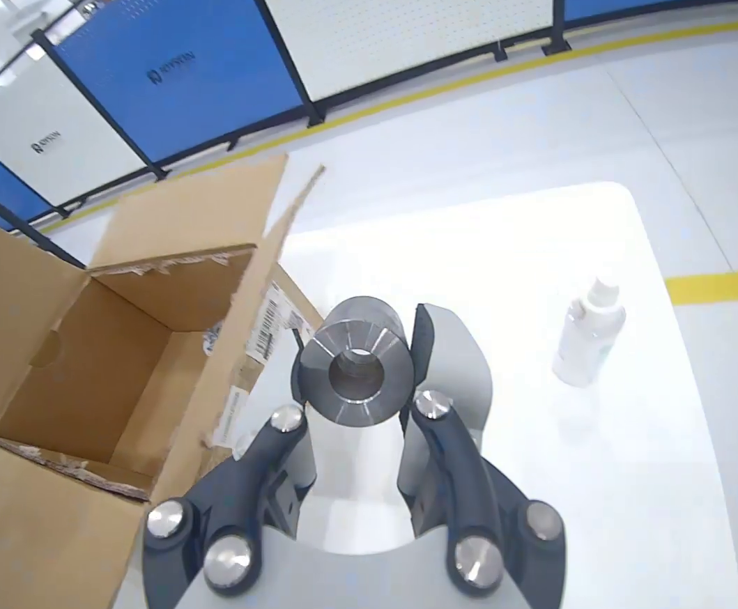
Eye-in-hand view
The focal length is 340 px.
Going straight from the steel cylinder at (352, 378) to pixel (166, 267) covers 0.380 metres.
As far as I can tell, the steel cylinder at (352, 378) is 0.105 metres from the camera.
Taking depth into account, pixel (557, 102) and pixel (507, 546) are 2.130 metres apart.
The z-distance from the camera to pixel (635, 369) is 0.287 metres.
The picture puts pixel (154, 431) at a depth of 0.440 metres.
Looking through the camera, pixel (619, 164) is about 1.320 metres away.
Between pixel (507, 546) and pixel (653, 330), the nearer to the camera turns out to be pixel (507, 546).
